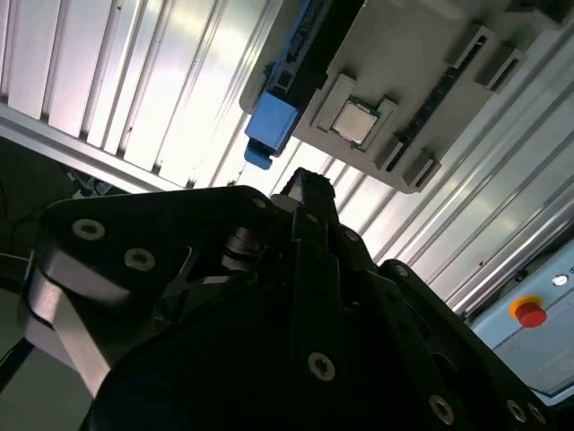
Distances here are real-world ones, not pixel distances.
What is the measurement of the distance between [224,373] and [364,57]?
0.315 meters

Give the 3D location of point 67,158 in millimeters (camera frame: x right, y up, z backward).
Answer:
(-236, 60, -382)

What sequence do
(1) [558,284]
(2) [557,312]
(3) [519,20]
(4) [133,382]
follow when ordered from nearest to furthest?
1. (4) [133,382]
2. (3) [519,20]
3. (1) [558,284]
4. (2) [557,312]

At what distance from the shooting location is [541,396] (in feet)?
1.737

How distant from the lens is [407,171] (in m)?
0.368

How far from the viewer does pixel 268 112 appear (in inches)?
7.60

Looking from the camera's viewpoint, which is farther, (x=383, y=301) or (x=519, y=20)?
(x=519, y=20)

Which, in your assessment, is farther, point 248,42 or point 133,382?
point 248,42

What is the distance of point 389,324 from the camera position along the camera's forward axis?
8.2 centimetres

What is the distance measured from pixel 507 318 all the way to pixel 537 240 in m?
0.102

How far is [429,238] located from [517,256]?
4.58 inches

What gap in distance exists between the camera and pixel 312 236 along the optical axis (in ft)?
0.364

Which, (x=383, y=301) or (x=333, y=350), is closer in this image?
(x=333, y=350)

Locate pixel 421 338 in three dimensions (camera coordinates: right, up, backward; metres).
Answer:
(0.032, -0.029, -0.084)

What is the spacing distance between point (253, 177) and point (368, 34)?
0.179m

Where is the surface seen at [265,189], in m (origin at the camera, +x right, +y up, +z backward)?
(-0.022, 0.028, -0.398)

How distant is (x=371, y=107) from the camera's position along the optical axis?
338mm

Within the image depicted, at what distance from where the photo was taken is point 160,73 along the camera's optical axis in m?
0.338

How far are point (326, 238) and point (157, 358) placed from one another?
67 millimetres

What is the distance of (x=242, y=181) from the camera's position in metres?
0.394

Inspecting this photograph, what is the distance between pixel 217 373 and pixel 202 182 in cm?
35.0

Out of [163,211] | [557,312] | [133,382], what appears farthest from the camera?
[557,312]

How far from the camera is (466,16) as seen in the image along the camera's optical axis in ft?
0.976
